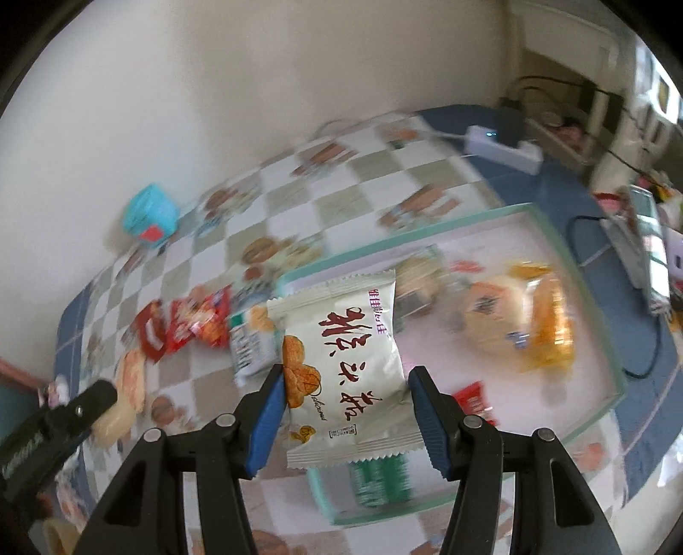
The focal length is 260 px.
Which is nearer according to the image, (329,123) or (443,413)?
(443,413)

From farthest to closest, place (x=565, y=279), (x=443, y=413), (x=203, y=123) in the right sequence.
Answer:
(x=203, y=123) > (x=565, y=279) > (x=443, y=413)

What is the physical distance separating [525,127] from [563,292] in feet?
0.738

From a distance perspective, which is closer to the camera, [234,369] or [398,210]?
[234,369]

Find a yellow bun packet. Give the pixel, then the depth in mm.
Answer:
(517, 324), 167 mm

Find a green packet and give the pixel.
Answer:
(378, 477)

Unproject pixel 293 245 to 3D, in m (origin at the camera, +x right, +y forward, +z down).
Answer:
(-0.062, 0.305, -0.066)

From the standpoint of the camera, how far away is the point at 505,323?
169 millimetres

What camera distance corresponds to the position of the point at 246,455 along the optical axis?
63 millimetres

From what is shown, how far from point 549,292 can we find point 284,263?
0.272 m

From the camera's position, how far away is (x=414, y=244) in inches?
10.07

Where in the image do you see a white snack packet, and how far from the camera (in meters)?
(348, 363), 0.110 meters

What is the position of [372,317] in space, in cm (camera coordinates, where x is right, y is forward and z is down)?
(1.2, 11.8, 0.8)

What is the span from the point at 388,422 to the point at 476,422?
43mm

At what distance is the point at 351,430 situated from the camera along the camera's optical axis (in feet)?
0.339

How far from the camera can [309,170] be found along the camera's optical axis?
0.365 metres

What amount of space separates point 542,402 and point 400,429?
0.172 metres

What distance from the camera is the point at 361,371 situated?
0.109 metres

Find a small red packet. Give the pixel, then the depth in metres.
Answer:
[474, 399], 0.183 metres

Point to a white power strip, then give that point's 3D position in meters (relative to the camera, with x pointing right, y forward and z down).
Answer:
[504, 149], at (0.226, 0.279, -0.215)

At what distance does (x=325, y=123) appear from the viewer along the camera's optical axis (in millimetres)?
385

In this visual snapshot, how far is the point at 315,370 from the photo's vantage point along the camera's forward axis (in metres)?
0.109
